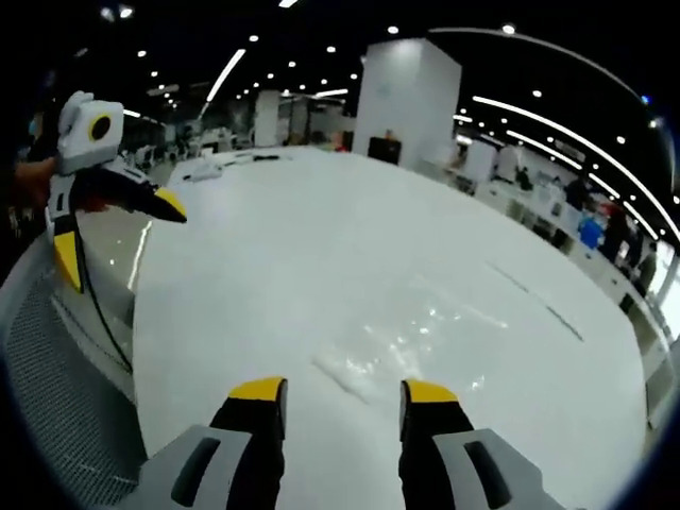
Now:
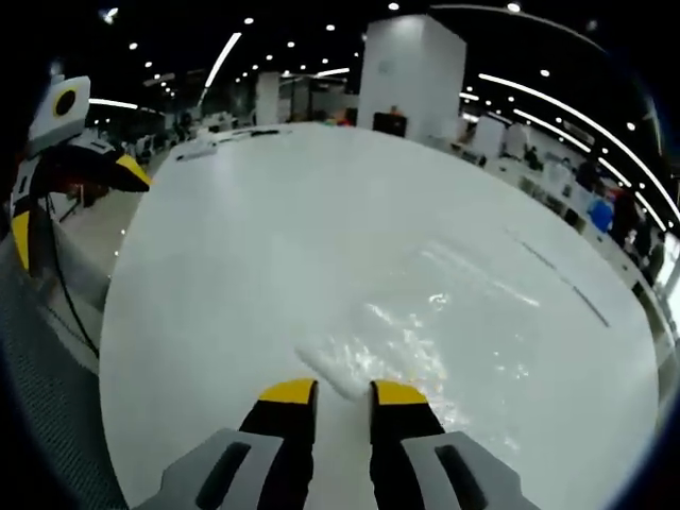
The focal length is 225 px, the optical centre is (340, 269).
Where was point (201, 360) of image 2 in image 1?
[256, 367]
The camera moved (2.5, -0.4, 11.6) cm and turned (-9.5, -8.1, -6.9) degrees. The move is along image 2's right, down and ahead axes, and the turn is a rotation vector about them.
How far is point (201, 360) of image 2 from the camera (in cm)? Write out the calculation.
Same point in image 1: (256, 367)
Lens distortion: too large to triangulate
Estimated depth ≈ 12.1 cm
